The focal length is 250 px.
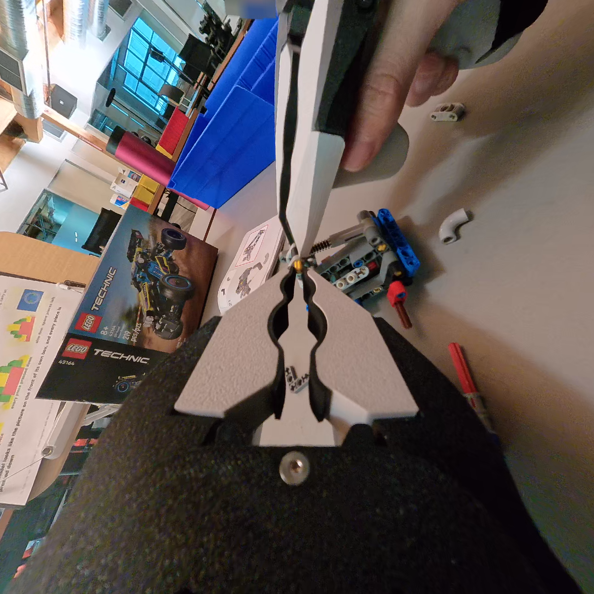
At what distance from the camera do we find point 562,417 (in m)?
0.092

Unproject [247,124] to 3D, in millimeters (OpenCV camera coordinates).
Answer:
(-67, -237, 343)

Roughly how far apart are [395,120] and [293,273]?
0.079m

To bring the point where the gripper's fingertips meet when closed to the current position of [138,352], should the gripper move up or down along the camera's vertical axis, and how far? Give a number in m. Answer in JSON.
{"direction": "down", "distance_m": 0.086}

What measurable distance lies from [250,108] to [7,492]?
570 millimetres

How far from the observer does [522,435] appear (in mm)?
98

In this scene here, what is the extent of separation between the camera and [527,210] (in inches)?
4.85

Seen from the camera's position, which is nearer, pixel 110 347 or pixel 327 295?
pixel 327 295

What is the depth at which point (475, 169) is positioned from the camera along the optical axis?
151 mm

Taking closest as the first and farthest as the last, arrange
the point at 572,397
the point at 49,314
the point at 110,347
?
the point at 572,397
the point at 110,347
the point at 49,314

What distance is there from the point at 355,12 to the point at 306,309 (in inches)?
6.69

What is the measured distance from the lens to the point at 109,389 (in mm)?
292

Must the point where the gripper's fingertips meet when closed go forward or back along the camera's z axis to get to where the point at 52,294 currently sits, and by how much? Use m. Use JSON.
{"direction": "forward", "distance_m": 0.220}

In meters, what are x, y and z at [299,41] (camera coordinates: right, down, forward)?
(0.001, -0.126, 0.123)

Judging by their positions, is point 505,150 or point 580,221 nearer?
point 580,221

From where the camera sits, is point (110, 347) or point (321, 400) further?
point (110, 347)

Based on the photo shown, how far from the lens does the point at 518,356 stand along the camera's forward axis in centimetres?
10.6

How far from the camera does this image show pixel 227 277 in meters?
0.337

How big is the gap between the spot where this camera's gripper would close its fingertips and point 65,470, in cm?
97.0

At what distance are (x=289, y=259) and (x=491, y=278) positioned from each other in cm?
10.8

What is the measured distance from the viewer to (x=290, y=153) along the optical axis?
137mm

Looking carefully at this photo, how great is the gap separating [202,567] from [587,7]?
0.283 m

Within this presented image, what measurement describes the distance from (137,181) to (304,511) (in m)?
2.499

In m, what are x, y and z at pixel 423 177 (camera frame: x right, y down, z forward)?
(0.090, -0.085, 0.177)

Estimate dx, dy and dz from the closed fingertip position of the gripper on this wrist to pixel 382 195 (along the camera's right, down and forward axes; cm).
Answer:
(6.8, -6.7, 4.7)

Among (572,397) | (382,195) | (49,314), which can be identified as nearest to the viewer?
(572,397)

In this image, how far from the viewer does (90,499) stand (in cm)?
4.9
